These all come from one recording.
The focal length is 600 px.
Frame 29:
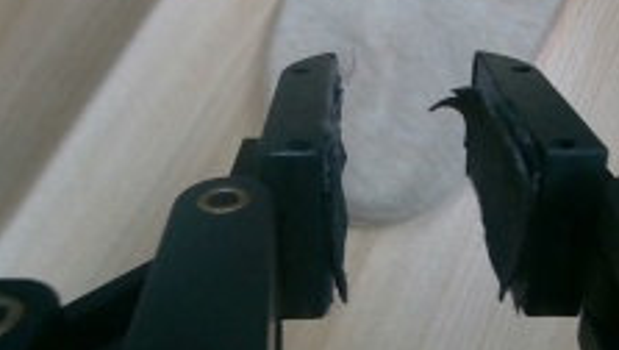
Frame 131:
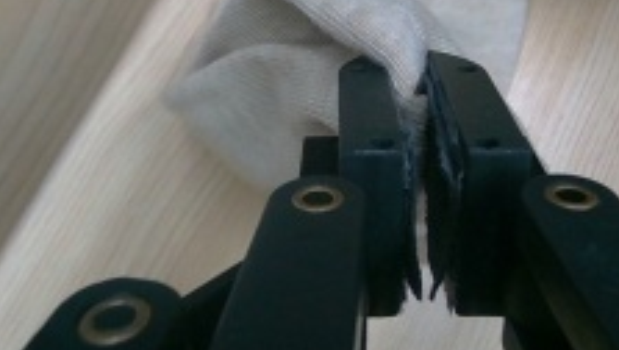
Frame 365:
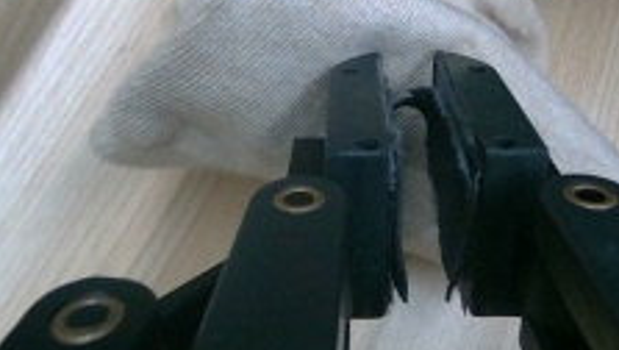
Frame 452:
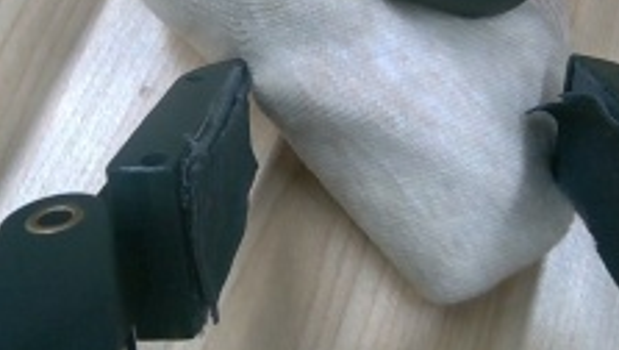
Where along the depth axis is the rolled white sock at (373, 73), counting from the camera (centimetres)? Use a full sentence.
The image puts the rolled white sock at (373, 73) at a depth of 9.1 centimeters.
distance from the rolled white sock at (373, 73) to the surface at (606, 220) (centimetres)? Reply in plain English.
Straight-line distance, the rolled white sock at (373, 73) to the surface at (606, 220): 3.9 centimeters.
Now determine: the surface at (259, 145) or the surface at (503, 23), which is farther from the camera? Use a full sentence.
Between the surface at (259, 145) and the surface at (503, 23), the more distant from the lens is the surface at (259, 145).
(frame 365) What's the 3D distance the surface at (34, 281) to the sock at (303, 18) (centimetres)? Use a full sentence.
The actual distance between the surface at (34, 281) and the sock at (303, 18) is close to 7.8 centimeters.
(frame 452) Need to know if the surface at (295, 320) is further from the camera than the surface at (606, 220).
yes
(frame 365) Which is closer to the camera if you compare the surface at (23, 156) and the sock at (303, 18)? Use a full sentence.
Comparing how far the surface at (23, 156) and the sock at (303, 18) are from the camera, the nearer is the sock at (303, 18).
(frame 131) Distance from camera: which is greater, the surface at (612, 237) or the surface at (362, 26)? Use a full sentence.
Seen from the camera, of the surface at (612, 237) and the surface at (362, 26) the further one is the surface at (362, 26).
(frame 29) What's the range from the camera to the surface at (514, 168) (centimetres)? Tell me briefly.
The surface at (514, 168) is at a depth of 8.6 centimeters.
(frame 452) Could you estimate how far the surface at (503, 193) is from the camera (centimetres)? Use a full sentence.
The z-distance from the camera to the surface at (503, 193) is 8.7 centimeters.
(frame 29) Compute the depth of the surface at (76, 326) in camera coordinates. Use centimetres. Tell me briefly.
The depth of the surface at (76, 326) is 7.1 centimeters.
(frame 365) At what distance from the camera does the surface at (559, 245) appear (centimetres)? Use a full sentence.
Looking through the camera, the surface at (559, 245) is about 6.5 centimeters away.
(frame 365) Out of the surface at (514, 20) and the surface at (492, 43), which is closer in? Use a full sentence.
Between the surface at (492, 43) and the surface at (514, 20), the nearer to the camera turns out to be the surface at (492, 43).
